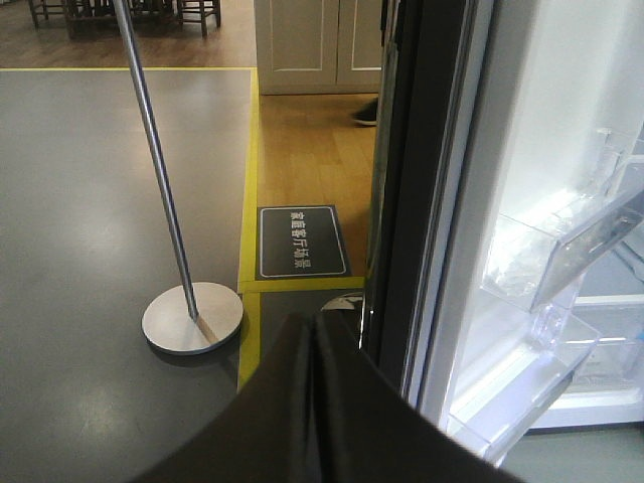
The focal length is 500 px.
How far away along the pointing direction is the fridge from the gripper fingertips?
Around 30.7 cm to go.

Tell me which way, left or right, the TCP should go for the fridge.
Pretty sure it's right.

